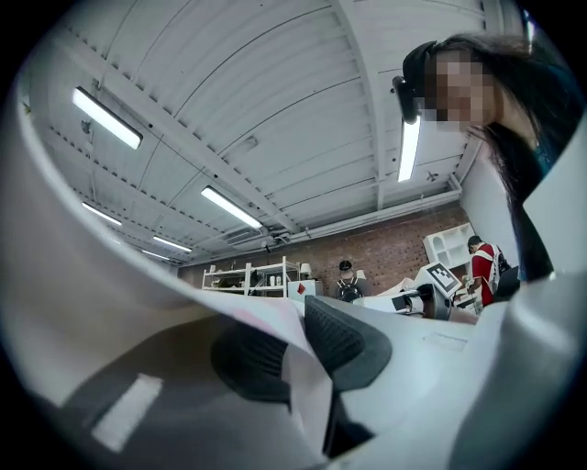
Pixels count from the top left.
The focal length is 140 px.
camera-nearest of point (394, 140) and point (397, 262): Point (394, 140).
front-most of point (286, 256), point (268, 141): Point (268, 141).
direct distance point (397, 262)–point (286, 256): 2.36 m.
depth reading for point (206, 181): 1.88 m.
point (238, 291) distance to camera: 2.96 m.
distance camera to point (189, 208): 2.43 m.
